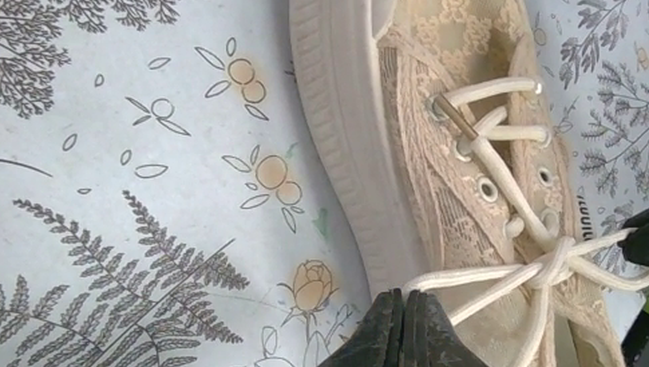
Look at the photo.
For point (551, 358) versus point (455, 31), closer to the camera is point (551, 358).
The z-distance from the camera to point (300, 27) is 0.212 meters.
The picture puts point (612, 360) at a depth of 0.191 meters.
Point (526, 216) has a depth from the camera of 0.185 meters.
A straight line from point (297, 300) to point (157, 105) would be 0.082 meters long.
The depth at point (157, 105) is 0.200 meters.
